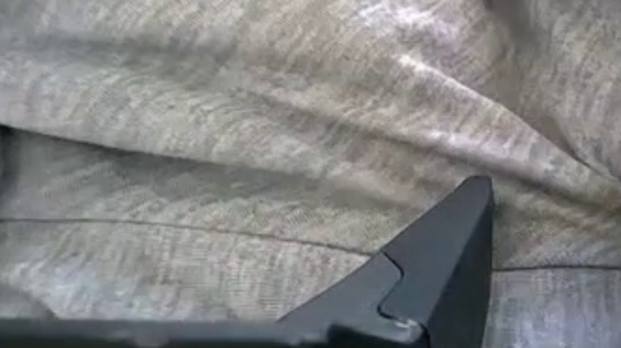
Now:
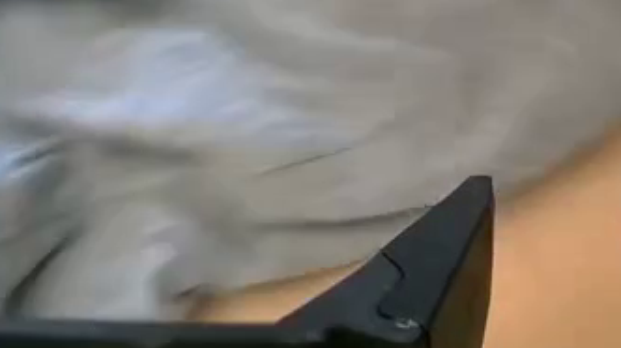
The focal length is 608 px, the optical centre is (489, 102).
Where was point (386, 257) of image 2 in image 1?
on the gripper
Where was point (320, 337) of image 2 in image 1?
on the gripper
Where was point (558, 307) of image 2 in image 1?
out of view
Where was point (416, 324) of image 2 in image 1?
on the gripper
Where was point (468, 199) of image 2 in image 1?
on the gripper
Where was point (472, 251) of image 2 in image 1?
on the gripper
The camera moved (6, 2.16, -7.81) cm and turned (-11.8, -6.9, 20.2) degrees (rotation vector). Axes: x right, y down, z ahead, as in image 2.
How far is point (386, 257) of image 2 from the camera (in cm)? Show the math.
Match in image 1: it moves with the camera, so can't triangulate
Depth by eye ~ 7.3 cm
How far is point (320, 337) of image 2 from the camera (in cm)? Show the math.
Match in image 1: it moves with the camera, so can't triangulate
Depth by eye ~ 3.5 cm
